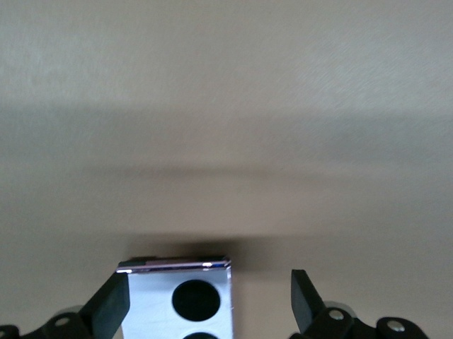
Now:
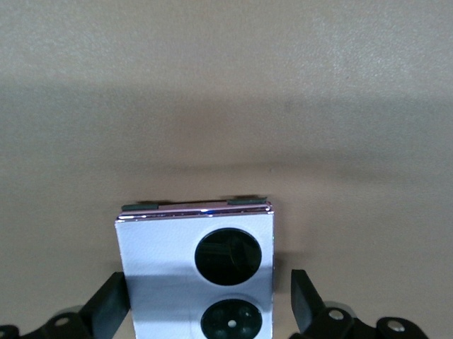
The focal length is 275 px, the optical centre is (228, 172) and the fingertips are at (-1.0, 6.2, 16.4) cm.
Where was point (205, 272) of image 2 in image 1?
[180, 310]
